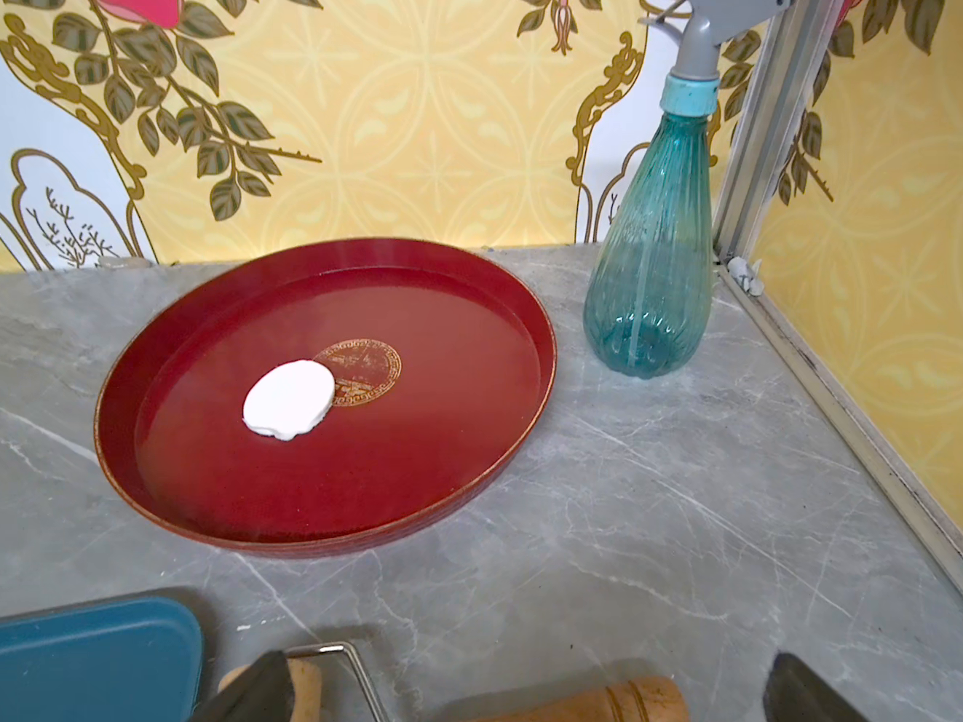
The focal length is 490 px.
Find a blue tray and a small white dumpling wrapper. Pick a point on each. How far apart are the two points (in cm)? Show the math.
Blue tray: at (13, 712), depth ≈ 21.5 cm
Small white dumpling wrapper: at (290, 397), depth ≈ 34.0 cm
Difference in the image plane ≈ 14.3 cm
Depth difference = 34.0 - 21.5 = 12.5 cm
Total distance = √(difference in the image plane² + depth difference²) = √(14.3² + 12.5²) = 19.0 cm
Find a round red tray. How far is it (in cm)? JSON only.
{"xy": [426, 327], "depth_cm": 40.8}
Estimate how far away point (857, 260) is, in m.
0.417
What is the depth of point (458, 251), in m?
0.448
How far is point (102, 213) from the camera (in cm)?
46.3
